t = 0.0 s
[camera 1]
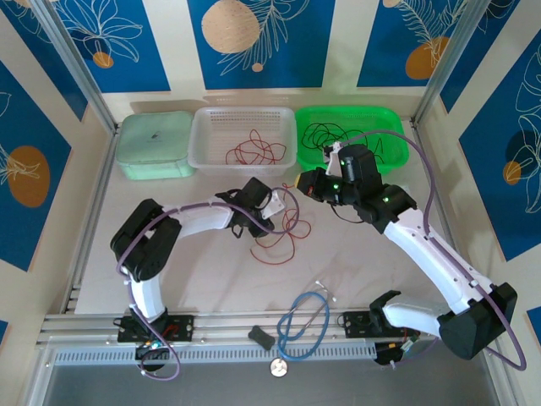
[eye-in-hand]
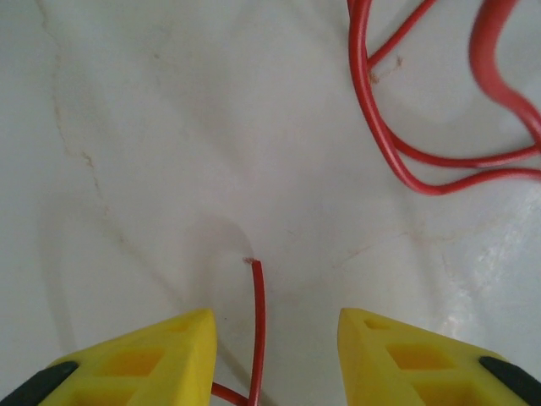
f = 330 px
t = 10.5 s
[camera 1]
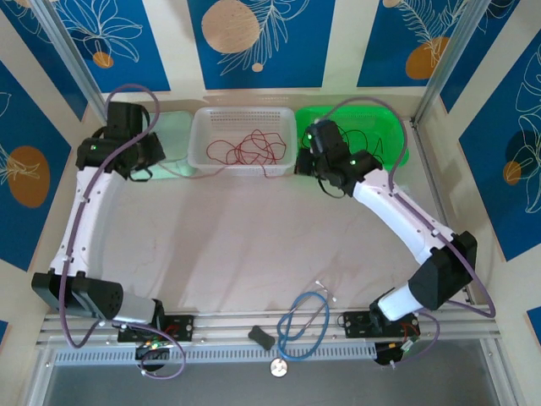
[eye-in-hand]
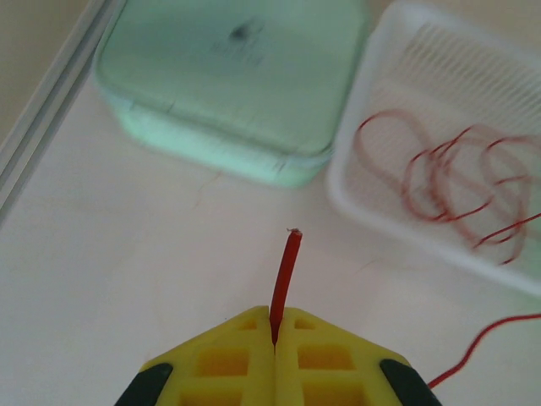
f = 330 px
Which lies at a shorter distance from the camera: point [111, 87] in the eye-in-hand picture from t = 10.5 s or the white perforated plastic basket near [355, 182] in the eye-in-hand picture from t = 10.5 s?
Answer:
Point [111, 87] in the eye-in-hand picture from t = 10.5 s is the nearer one.
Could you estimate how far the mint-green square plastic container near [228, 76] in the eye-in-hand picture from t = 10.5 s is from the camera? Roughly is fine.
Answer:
Maybe 328 mm.
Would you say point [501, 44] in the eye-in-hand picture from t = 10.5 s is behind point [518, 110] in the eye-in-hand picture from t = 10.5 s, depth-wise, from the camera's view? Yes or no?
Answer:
no
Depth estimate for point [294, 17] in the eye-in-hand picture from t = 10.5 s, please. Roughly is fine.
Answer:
Its depth is about 355 mm.
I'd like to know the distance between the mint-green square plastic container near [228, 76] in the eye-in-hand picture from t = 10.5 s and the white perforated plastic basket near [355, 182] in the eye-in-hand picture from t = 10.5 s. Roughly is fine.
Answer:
Roughly 198 mm.
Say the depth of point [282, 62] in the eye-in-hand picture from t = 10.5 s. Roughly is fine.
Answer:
It's roughly 341 mm from the lens.
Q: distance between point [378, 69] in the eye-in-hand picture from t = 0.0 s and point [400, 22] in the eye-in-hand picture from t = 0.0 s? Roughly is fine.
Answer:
About 17 mm, straight-line.
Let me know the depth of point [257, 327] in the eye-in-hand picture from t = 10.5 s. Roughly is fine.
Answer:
80 mm from the camera.
